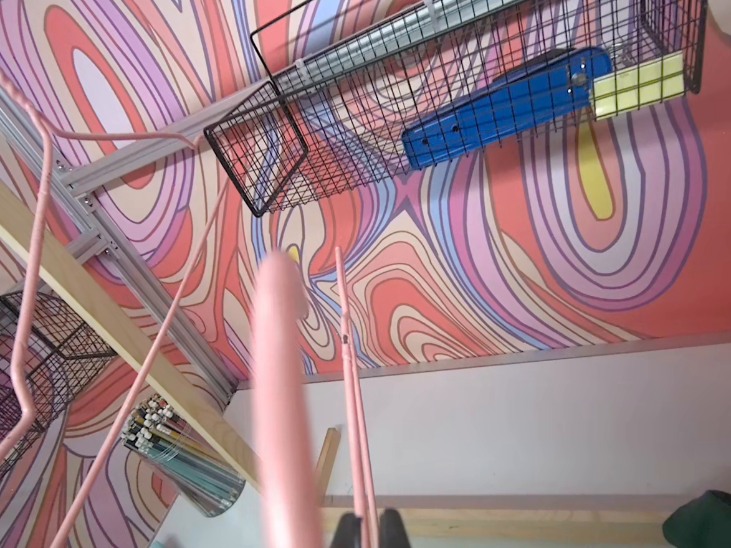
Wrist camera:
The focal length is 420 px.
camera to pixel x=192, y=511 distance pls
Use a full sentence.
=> The camera is separated from pixel x=192, y=511 by 66 cm.
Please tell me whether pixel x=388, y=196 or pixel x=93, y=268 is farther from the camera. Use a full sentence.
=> When pixel x=388, y=196 and pixel x=93, y=268 are compared by camera distance, the farther is pixel x=93, y=268.
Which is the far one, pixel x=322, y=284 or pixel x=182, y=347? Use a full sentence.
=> Of pixel x=322, y=284 and pixel x=182, y=347, the one sitting further away is pixel x=182, y=347.
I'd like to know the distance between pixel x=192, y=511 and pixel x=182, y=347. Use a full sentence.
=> The 3D distance between pixel x=192, y=511 and pixel x=182, y=347 comes to 29 cm.
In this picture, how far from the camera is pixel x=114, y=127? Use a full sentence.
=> Pixel x=114, y=127 lies at roughly 63 cm from the camera.
